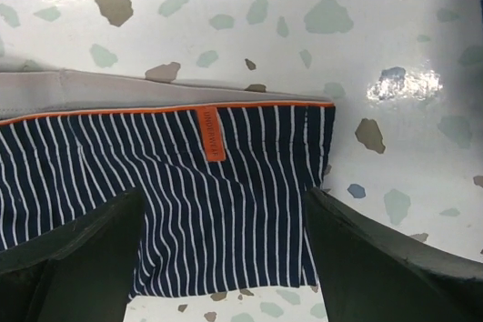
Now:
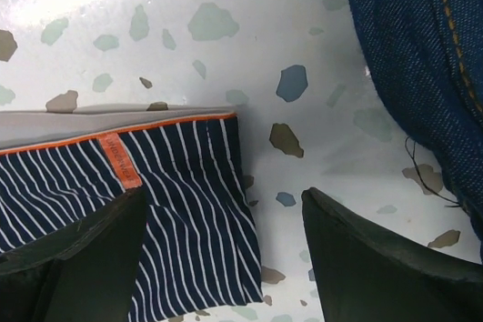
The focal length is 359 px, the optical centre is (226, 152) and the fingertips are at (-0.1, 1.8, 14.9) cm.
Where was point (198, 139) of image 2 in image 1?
[294, 122]
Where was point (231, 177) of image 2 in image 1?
[317, 163]
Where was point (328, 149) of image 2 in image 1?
[408, 149]
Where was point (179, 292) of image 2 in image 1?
[236, 267]
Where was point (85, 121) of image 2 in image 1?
[185, 92]
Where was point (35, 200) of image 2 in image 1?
[116, 162]
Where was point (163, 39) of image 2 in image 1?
[277, 26]
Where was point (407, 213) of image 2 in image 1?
[469, 218]
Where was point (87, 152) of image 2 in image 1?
[182, 121]
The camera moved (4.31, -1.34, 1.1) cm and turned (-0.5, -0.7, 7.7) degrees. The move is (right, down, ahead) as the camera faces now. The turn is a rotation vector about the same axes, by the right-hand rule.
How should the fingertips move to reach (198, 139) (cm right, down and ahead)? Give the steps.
Match in image 1: (294, 122)
Lens distortion: small
Corrected for the turn = (294, 122) rotated by (0.5, 0.7, -7.7) degrees = (294, 110)
Disparity in x = 294 - 198 = 96 px
Pixels from centre = 294 - 226 = 68 px
Depth = (focal length * move right - pixels from centre * move ahead) / disparity = (359 * 4.31 - 68 * 1.1) / 96 = (1547.29 - 74.8) / 96 = 1472.49 / 96 = 15.3 cm
Right of the camera = (x - centre x) * depth / focal length = (198 - 226) * 15.3 / 359 = -1.2 cm
Down from the camera = (y - centre y) * depth / focal length = (139 - 152) * 15.3 / 359 = -0.6 cm
Offset = (right, down, depth) - fingertips = (-1.2, -0.6, 15.3) - (-0.1, 1.8, 14.9) = (-1.1, -2.4, 0.4) cm
Between the fingers? no
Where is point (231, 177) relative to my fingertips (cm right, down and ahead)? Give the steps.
Match in image 1: (317, 163)
Lens distortion: small
Corrected for the turn = (317, 163) rotated by (0.5, 0.7, -7.7) degrees = (322, 147)
Disparity in x = 322 - 231 = 91 px
Pixels from centre = 322 - 226 = 96 px
Depth = (focal length * move right - pixels from centre * move ahead) / disparity = (359 * 4.31 - 96 * 1.1) / 91 = (1547.29 - 105.6) / 91 = 1441.69 / 91 = 15.8 cm
Right of the camera = (x - centre x) * depth / focal length = (231 - 226) * 15.8 / 359 = 0.2 cm
Down from the camera = (y - centre y) * depth / focal length = (177 - 152) * 15.8 / 359 = 1.1 cm
Offset = (right, down, depth) - fingertips = (0.2, 1.1, 15.8) - (-0.1, 1.8, 14.9) = (0.3, -0.7, 0.9) cm
Between the fingers? maybe
